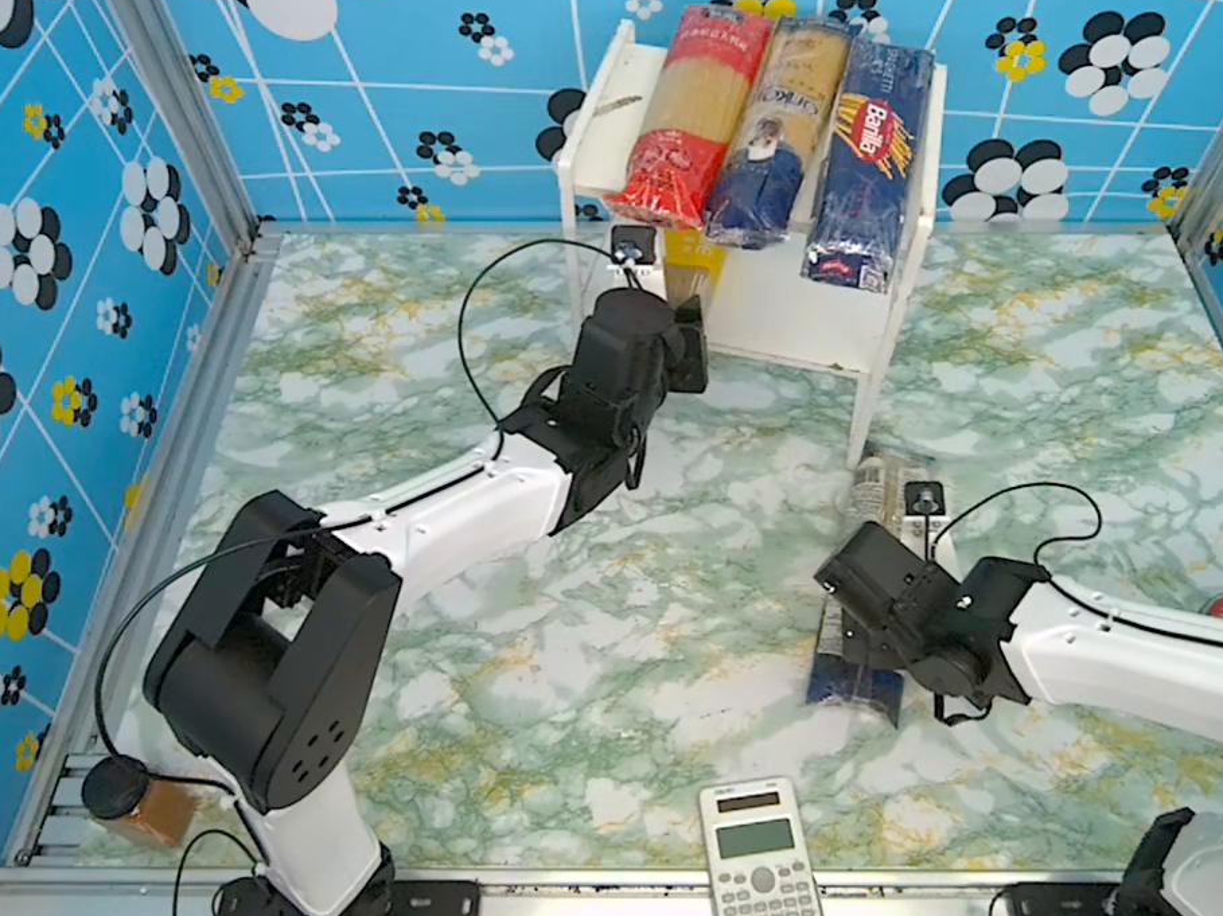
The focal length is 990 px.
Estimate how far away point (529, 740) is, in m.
0.847
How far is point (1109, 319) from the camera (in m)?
1.136
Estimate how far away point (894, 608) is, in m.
0.677
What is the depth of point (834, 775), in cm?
82.7
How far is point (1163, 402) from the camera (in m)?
1.058
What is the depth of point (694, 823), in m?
0.803
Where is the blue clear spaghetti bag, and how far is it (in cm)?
(762, 191), 73.6 cm
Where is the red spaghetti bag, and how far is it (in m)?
(673, 168), 0.743 m
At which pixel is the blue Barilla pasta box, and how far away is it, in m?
(863, 209), 0.719 m
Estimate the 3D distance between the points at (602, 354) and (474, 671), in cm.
38.2
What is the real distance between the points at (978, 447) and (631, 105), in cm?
50.9
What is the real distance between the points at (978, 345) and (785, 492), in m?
0.300
